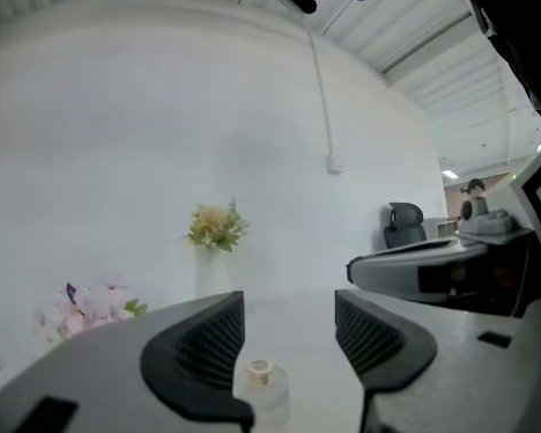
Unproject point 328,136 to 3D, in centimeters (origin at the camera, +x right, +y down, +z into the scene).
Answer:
(26.9, -38.0, 74.1)

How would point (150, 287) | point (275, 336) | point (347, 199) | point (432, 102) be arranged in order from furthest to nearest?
point (432, 102) → point (347, 199) → point (275, 336) → point (150, 287)

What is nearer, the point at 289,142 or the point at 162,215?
the point at 162,215

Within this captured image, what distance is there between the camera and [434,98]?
1.11 metres

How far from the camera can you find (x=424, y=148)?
1.12 meters

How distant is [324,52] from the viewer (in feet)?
2.43

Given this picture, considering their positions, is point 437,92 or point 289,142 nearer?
point 289,142

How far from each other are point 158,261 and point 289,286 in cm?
48.2

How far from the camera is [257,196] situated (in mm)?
632

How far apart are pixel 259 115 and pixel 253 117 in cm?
2.7

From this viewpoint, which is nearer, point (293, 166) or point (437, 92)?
point (293, 166)

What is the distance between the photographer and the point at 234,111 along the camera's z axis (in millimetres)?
596

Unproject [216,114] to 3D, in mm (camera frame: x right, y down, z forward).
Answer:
(-204, -370, 575)

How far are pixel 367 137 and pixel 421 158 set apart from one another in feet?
2.46

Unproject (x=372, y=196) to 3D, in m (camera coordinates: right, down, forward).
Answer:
(0.556, -0.109, 0.848)

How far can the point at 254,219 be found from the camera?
0.63 m

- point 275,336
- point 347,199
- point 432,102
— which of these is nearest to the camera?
point 275,336

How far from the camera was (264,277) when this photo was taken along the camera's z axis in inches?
25.15

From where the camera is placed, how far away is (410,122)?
1.05m

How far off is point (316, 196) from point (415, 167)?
1.01 m

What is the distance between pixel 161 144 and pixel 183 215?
25.2 centimetres

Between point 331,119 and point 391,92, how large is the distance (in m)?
0.81

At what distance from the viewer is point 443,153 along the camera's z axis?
55.82 inches
